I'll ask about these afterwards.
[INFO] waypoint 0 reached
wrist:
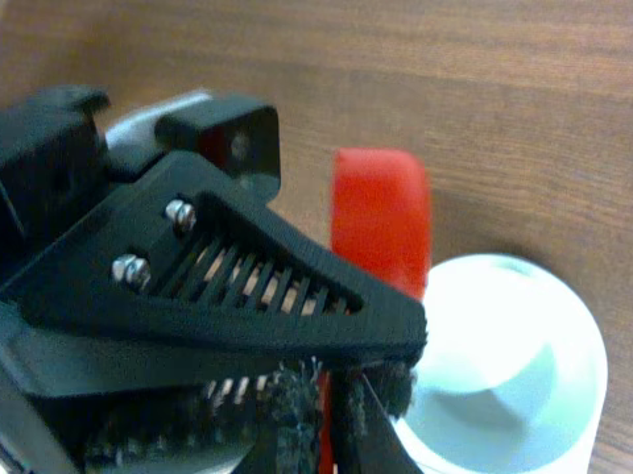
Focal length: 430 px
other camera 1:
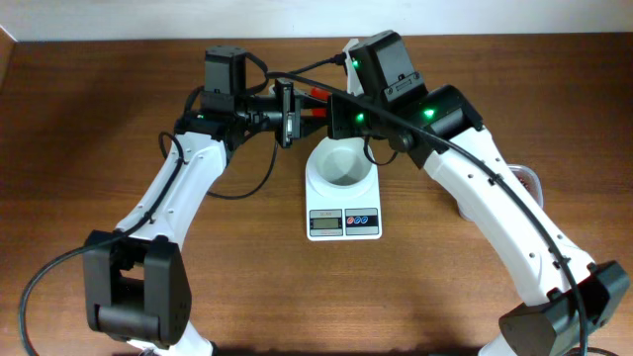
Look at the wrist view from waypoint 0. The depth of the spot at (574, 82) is 33.8 centimeters.
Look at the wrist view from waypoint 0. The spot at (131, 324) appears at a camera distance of 7.7 centimeters.
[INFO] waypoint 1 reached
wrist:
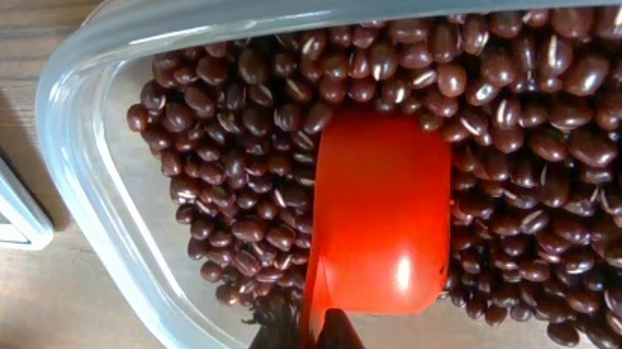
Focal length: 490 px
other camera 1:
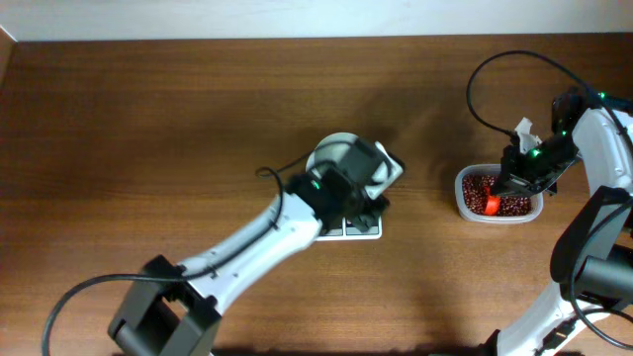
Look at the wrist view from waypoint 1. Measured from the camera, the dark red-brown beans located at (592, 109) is 8.6 centimeters away.
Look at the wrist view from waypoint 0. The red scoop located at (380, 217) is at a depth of 12.0 centimeters.
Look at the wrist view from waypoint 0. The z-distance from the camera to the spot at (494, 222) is 34.2 centimeters.
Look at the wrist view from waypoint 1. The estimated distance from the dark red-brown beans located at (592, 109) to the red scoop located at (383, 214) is 4.3 centimeters.
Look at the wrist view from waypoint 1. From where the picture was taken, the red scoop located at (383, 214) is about 10.1 centimeters away.
